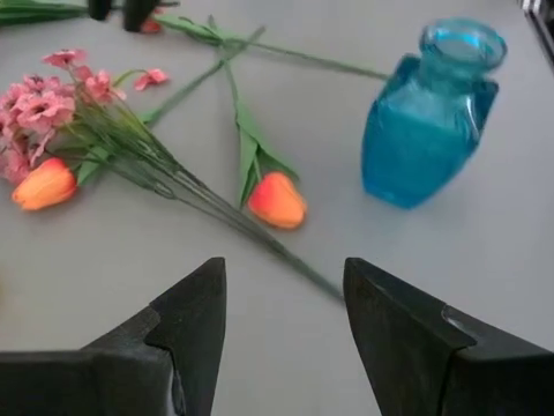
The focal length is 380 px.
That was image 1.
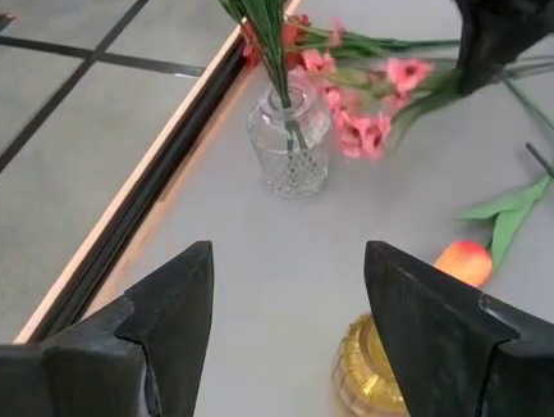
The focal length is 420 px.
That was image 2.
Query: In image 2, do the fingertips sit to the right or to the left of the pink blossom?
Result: Left.
